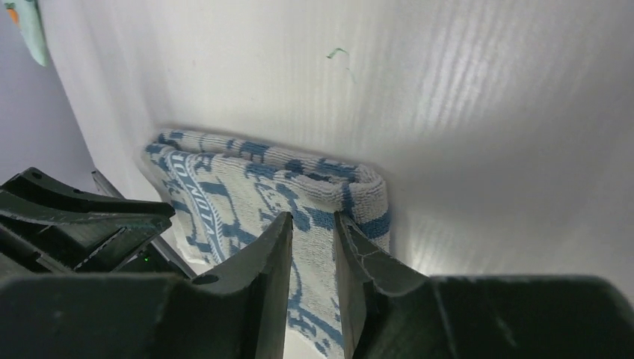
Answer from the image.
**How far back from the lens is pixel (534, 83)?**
0.090m

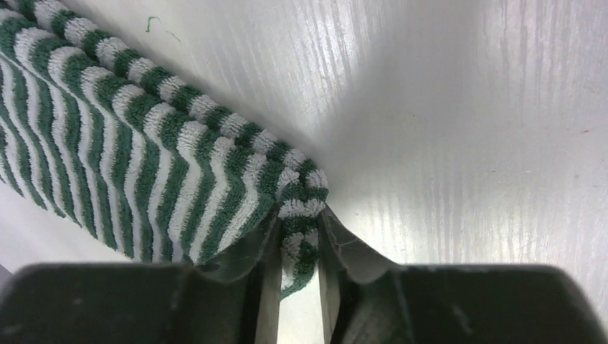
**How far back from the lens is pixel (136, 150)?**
0.161m

